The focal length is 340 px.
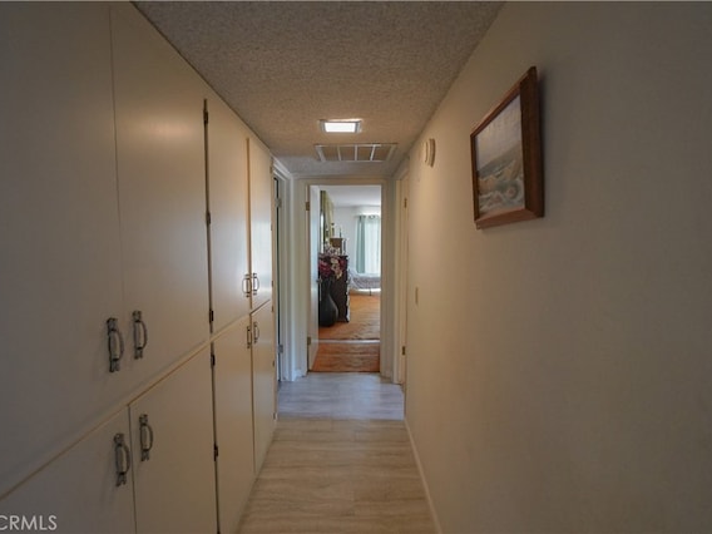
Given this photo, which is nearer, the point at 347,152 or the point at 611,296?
the point at 611,296

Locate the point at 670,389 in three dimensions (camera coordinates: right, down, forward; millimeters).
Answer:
(459, 179, 508)

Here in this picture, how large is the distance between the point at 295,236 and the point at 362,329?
2.57 meters

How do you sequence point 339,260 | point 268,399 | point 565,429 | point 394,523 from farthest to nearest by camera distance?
point 339,260, point 268,399, point 394,523, point 565,429

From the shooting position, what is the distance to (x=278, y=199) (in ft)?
11.9

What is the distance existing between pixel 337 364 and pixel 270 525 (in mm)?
2398

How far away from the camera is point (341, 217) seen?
10650mm

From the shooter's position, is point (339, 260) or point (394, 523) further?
point (339, 260)

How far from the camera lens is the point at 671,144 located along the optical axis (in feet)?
1.64

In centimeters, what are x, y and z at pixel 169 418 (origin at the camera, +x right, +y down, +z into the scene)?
(-65, 53, 118)

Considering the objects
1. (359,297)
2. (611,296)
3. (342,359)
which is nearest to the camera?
(611,296)

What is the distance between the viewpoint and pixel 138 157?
99 centimetres

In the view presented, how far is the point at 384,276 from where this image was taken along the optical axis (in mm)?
3811

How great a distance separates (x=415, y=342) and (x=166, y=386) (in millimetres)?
1832

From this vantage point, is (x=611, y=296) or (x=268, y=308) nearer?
(x=611, y=296)

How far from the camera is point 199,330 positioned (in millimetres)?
1409

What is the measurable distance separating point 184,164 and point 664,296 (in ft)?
4.67

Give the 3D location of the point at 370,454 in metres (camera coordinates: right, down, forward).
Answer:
(0.10, 1.38, 2.50)

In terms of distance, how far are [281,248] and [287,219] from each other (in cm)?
32

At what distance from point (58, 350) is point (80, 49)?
69 centimetres

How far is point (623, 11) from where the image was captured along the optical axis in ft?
1.92

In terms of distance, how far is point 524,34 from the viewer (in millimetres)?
923

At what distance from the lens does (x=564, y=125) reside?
29.8 inches
